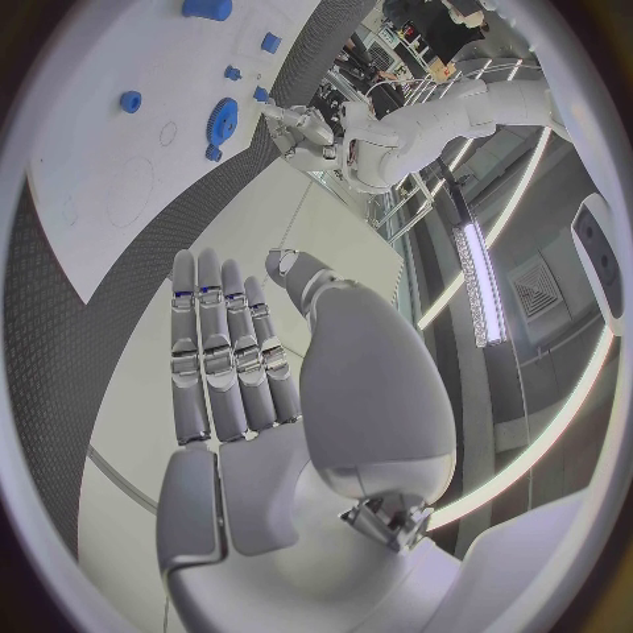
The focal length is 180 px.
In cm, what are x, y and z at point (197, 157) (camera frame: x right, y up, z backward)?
(-16.6, 18.8, -19.1)

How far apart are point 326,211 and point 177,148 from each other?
1.304 metres

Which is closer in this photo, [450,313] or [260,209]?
[260,209]

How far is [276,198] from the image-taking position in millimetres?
1197

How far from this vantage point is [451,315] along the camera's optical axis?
1.999 metres

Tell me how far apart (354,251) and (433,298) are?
178.1 centimetres

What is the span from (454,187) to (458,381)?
2.026 m

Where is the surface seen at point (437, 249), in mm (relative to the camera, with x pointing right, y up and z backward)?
(2049, 872, -2383)

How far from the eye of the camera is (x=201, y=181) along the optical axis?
0.244m

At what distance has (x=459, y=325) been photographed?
1.843 m

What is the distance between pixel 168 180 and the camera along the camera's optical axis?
160 millimetres

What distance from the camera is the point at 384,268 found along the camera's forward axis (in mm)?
1507

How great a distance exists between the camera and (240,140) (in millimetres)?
278

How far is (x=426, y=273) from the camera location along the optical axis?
2.558 metres

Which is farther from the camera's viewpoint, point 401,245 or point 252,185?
point 401,245

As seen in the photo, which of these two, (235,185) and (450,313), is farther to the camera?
(450,313)

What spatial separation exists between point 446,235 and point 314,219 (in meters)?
2.342

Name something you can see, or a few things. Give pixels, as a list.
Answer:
- glaring ceiling light strip (478,271)
